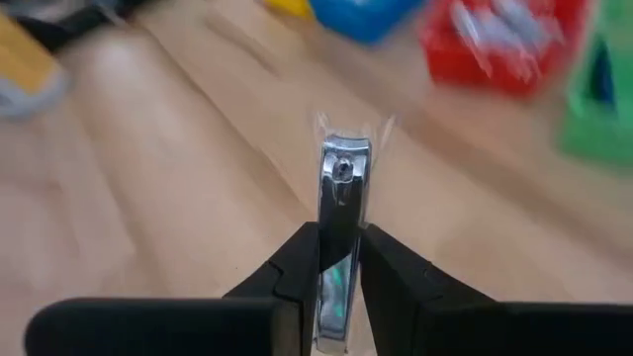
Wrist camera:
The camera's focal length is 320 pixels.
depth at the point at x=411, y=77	31.9 cm
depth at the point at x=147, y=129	36.3 cm
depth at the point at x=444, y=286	6.4 cm
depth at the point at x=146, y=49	44.8 cm
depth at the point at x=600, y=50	26.8 cm
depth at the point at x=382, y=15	32.4 cm
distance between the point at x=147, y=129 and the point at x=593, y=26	42.1 cm
